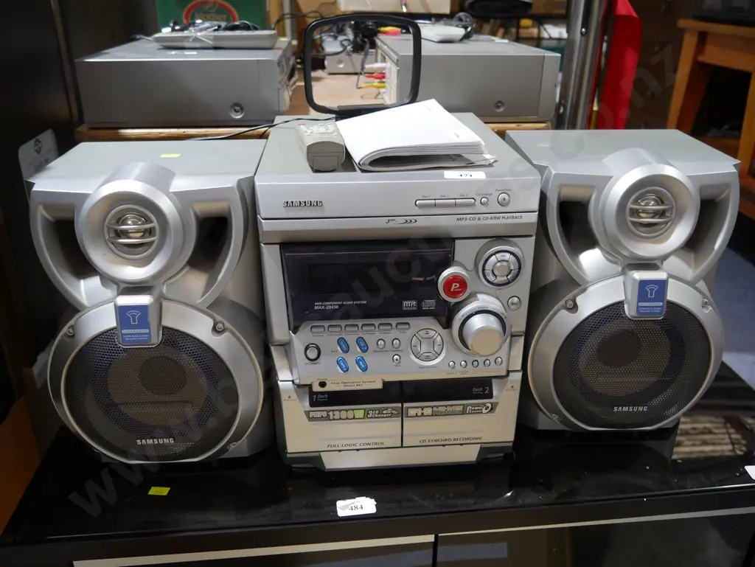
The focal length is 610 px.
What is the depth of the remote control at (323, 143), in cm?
65.6
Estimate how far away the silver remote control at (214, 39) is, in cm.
105.5
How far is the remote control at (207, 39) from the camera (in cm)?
105.5
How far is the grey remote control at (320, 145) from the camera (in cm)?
65.6
